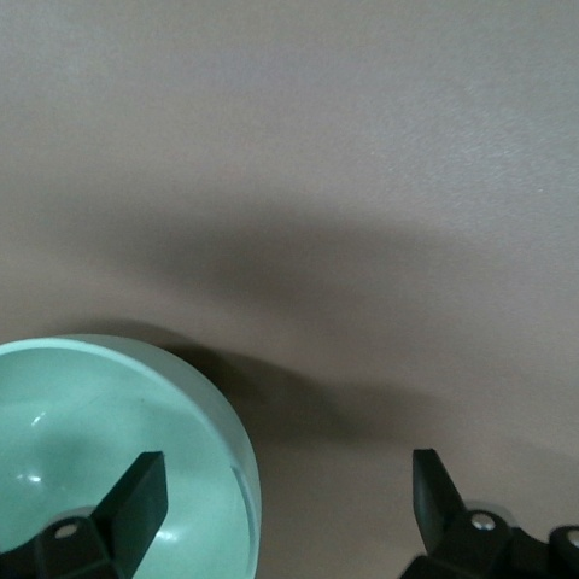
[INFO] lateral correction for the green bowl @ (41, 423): Left.
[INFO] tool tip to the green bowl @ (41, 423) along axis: 46 millimetres.
